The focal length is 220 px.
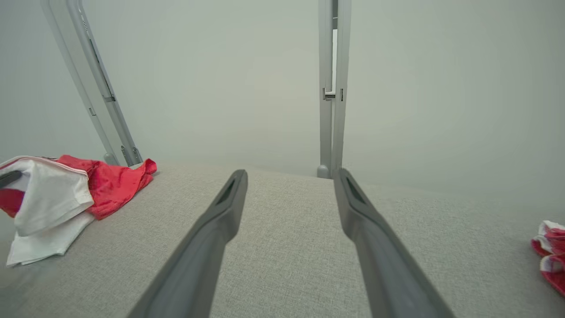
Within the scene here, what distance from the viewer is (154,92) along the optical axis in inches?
36.06

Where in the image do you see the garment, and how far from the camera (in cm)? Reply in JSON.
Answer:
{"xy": [65, 194], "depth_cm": 37.8}

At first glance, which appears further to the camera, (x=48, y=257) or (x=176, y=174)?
(x=176, y=174)

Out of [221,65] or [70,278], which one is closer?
[70,278]

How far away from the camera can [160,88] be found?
88.9cm

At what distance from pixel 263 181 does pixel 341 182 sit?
0.37 metres

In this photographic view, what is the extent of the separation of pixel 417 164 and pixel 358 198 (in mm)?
646

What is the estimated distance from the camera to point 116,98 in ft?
3.35

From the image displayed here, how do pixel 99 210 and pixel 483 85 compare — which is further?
pixel 483 85

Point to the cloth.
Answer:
(549, 254)

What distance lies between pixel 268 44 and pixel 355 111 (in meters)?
0.33

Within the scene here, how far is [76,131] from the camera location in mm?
903

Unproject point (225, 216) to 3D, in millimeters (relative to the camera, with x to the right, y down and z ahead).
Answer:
(-21, 22, 80)

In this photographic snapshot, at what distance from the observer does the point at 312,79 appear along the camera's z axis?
0.65m

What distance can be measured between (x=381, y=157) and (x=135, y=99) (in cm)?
105.0

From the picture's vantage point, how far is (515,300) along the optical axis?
0.694 feet

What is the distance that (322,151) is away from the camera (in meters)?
0.74

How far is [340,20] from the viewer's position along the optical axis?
1.818 feet

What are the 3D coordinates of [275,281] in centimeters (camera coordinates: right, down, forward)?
(-0.9, 14.3, 25.4)
